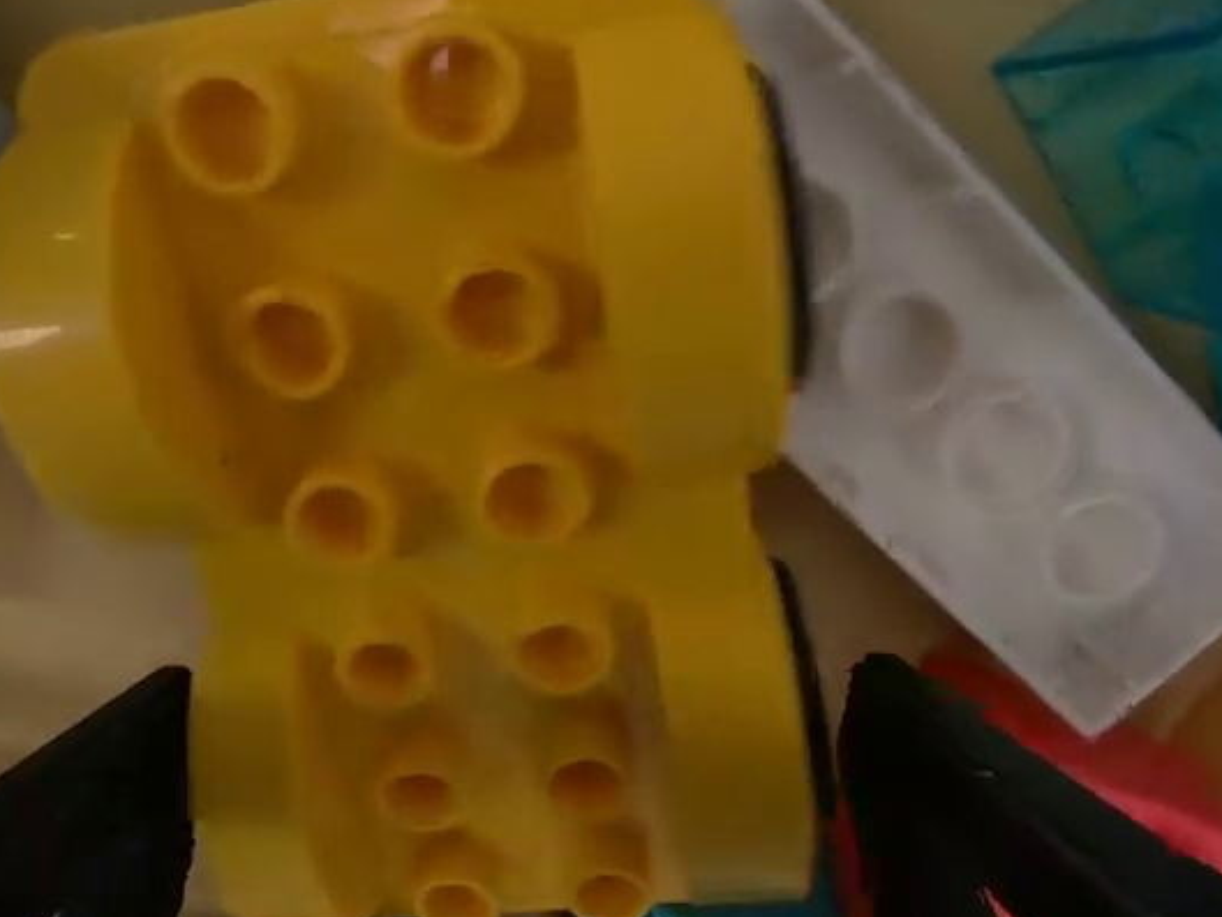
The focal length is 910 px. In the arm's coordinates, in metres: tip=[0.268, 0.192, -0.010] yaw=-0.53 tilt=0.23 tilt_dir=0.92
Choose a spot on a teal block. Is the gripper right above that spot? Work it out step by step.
Teal block: pixel (1151, 123)
Where the gripper would land: (528, 712)
Error right in the image ≈ 0.061 m
Error up in the image ≈ 0.060 m
Image right, in the arm's axes = (cos(yaw), sin(yaw)) = (cos(-0.53), sin(-0.53)) = (0.863, -0.506)
Image up, in the arm's axes = (-sin(yaw), cos(yaw)) = (0.506, 0.863)
Move = error right × image right + error up × image up = 0.061 × (0.863, -0.506) + 0.060 × (0.506, 0.863) = (0.083, 0.021) m
Goal = tip + move = (0.268, 0.192) + (0.083, 0.021) = (0.351, 0.213) m
Distance to move = √(0.083² + 0.021²) = 0.086 m
Lined up (within 0.02 m)? 0.086 ≥ 0.02, so no
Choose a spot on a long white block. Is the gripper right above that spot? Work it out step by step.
Long white block: pixel (966, 354)
Where the gripper would land: (528, 712)
Error right in the image ≈ 0.045 m
Error up in the image ≈ 0.037 m
Image right, in the arm's axes = (cos(yaw), sin(yaw)) = (cos(-0.53), sin(-0.53)) = (0.863, -0.506)
Image up, in the arm's axes = (-sin(yaw), cos(yaw)) = (0.506, 0.863)
Move = error right × image right + error up × image up = 0.045 × (0.863, -0.506) + 0.037 × (0.506, 0.863) = (0.058, 0.009) m
Goal = tip + move = (0.268, 0.192) + (0.058, 0.009) = (0.326, 0.201) m
Distance to move = √(0.058² + 0.009²) = 0.059 m
Lined up (within 0.02 m)? 0.059 ≥ 0.02, so no
